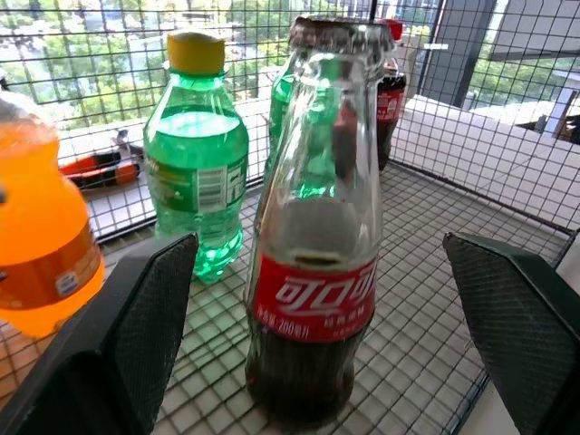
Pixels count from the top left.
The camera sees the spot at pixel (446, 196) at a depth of 38.5 cm.
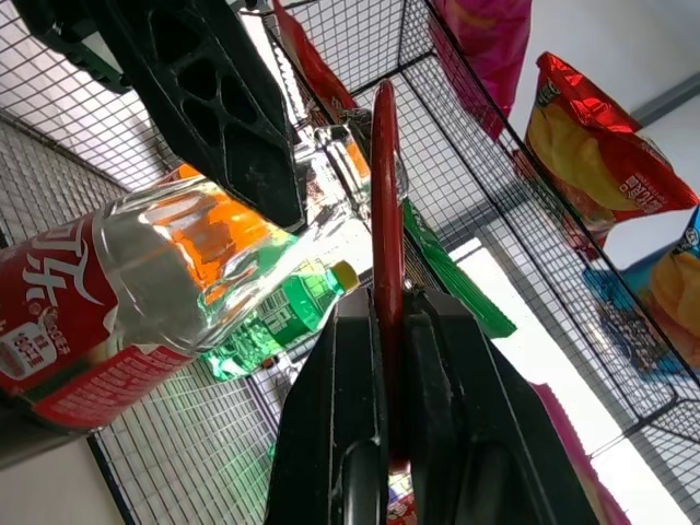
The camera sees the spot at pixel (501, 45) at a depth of 36.1 cm.
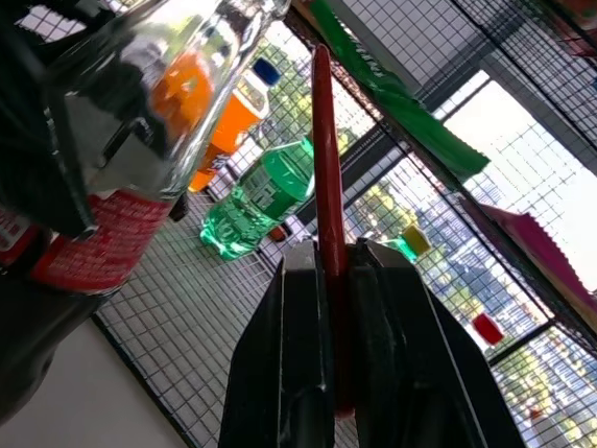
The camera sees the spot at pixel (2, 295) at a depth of 11.8 cm.
